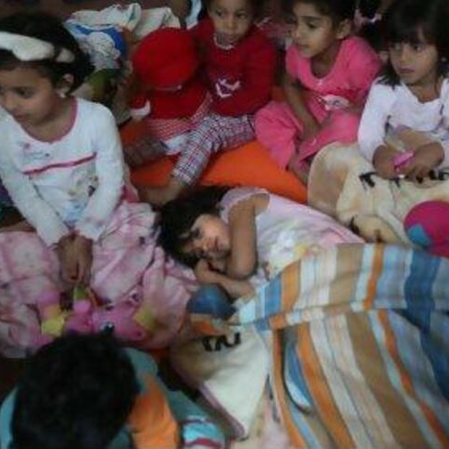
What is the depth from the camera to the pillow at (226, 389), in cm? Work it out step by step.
Opposite edges: (238, 326), (238, 438)
Real span parallel to the image plane ≈ 19.2 cm
Apparent span = 438 - 326 = 112 px
Focal length ≈ 820 px
Distance from the camera = focal length * real span / apparent span = 820 * 19.2 / 112 = 140.6 cm
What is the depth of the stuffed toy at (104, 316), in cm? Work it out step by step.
Opposite edges: (40, 321), (156, 324)
Real span parallel to the image plane ≈ 21.4 cm
Apparent span = sqrt((156 - 40)^2 + (324 - 321)^2) = 116 px
Distance from the camera = focal length * real span / apparent span = 820 * 21.4 / 116 = 151.3 cm
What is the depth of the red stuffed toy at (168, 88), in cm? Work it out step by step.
Opposite edges: (172, 27), (167, 155)
Real span parallel to the image plane ≈ 29.8 cm
Apparent span = sqrt((172 - 167)^2 + (155 - 27)^2) = 128 px
Distance from the camera = focal length * real span / apparent span = 820 * 29.8 / 128 = 190.9 cm
